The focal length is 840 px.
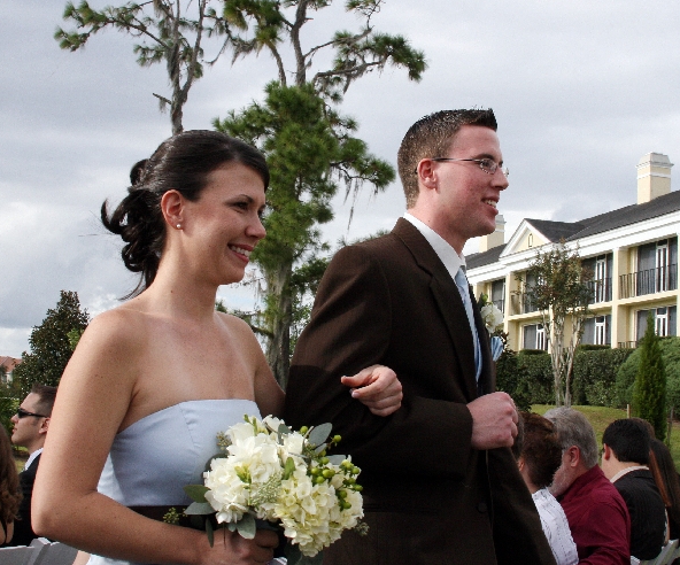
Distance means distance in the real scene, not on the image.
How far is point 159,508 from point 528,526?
138 cm

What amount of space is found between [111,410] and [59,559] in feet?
8.99

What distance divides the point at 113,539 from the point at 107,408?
324 mm

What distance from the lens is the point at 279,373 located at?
49.9ft

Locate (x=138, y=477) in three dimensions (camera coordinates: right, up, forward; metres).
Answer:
(-0.54, -0.53, 2.28)

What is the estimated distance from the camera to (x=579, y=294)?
30636 millimetres

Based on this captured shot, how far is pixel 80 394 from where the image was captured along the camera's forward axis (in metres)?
2.13

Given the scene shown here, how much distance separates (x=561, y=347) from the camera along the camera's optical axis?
1304 inches

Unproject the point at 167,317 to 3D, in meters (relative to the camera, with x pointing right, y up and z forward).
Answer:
(-0.51, -0.10, 2.51)

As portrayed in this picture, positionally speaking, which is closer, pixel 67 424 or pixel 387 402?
pixel 67 424

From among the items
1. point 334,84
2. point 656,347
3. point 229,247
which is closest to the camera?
point 229,247

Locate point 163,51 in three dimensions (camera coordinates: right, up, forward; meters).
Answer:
(-3.96, 5.20, 18.99)

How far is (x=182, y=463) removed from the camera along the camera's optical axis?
90.0 inches

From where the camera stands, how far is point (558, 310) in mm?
30618

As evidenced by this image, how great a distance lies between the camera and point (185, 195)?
2.55 m

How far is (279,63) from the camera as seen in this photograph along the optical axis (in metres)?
18.3

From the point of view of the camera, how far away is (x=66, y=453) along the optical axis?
2086mm

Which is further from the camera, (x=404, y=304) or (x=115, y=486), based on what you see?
(x=404, y=304)

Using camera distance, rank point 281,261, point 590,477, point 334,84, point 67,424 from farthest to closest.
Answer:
point 334,84 → point 281,261 → point 590,477 → point 67,424

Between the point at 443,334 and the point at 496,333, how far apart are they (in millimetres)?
1552

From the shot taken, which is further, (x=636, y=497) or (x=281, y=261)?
(x=281, y=261)

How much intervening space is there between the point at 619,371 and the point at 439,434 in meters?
30.6

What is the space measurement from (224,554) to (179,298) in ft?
2.58
